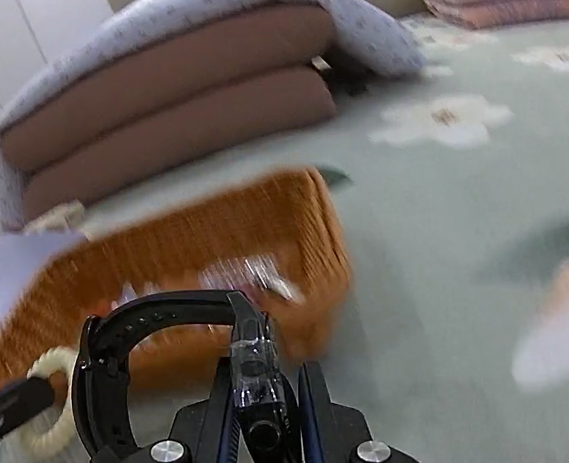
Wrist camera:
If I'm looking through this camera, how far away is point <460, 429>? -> approximately 18.3 centimeters
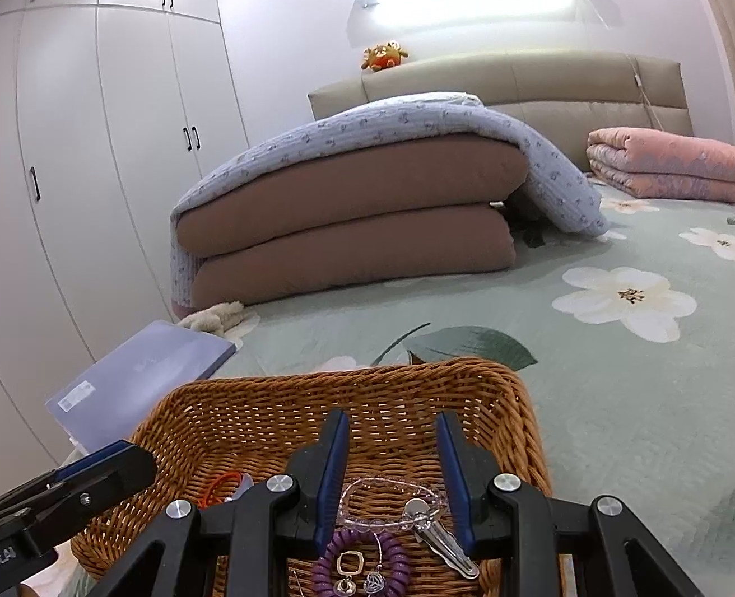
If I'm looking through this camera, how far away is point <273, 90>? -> approximately 167.5 centimeters
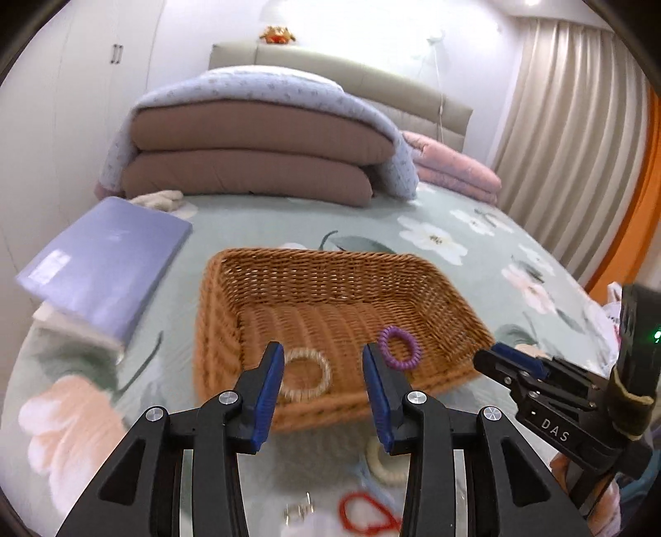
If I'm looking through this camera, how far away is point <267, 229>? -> approximately 44.0 centimeters
